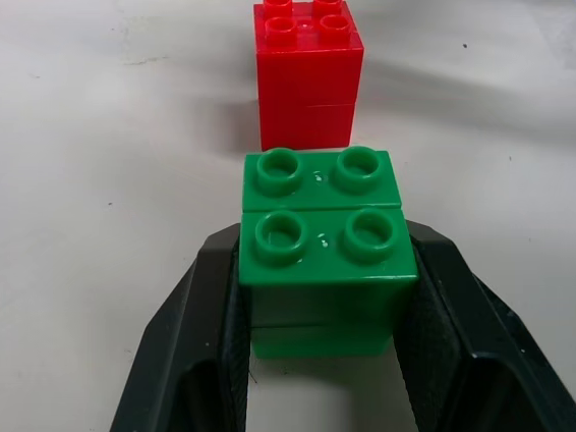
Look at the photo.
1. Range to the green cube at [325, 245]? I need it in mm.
75mm.
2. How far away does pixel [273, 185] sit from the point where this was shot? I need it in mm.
82mm.
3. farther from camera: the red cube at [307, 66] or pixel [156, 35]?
Pixel [156, 35].
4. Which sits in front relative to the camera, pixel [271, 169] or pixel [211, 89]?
Pixel [271, 169].
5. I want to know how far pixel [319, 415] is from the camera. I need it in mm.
81mm.
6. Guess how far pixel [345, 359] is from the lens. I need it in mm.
85mm.
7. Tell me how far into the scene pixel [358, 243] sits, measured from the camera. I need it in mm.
71mm.
